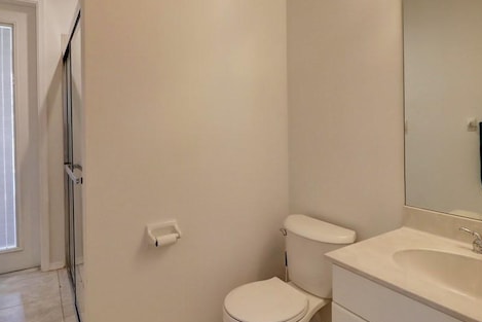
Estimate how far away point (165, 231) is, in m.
1.54
